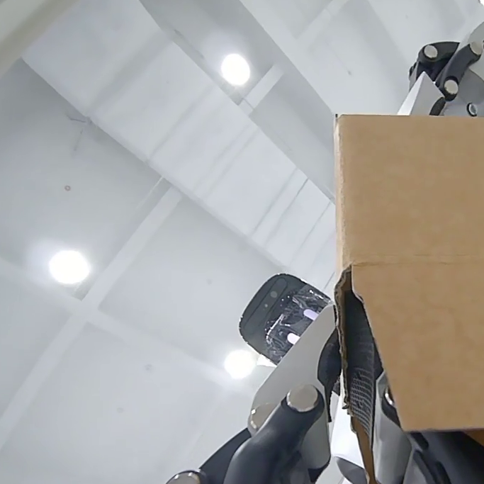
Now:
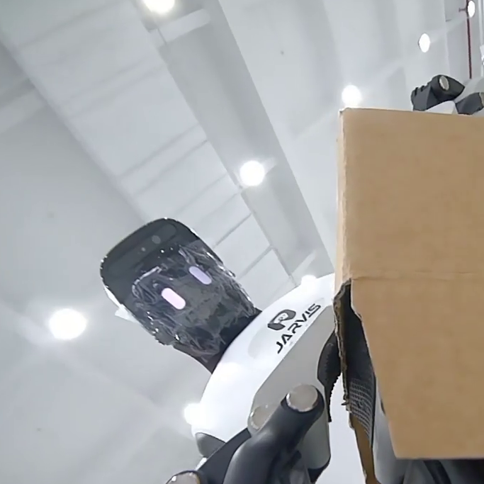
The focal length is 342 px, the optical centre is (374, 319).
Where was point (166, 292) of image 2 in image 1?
[290, 337]
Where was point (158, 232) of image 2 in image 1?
[274, 288]
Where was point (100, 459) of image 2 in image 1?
hidden
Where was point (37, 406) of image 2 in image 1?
[234, 431]
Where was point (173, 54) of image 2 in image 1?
[262, 116]
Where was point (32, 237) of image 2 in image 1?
[202, 300]
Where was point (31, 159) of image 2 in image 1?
[186, 239]
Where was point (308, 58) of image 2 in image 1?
[373, 68]
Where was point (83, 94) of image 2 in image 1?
[207, 176]
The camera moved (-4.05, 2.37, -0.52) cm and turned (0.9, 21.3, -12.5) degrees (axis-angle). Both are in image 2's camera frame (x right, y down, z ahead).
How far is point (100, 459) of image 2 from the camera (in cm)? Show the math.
Match in image 1: hidden, so can't triangulate
Estimated depth: about 307.5 cm
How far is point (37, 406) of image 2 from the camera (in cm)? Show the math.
Match in image 1: (234, 431)
Lens distortion: too large to triangulate
Estimated depth: about 264.2 cm
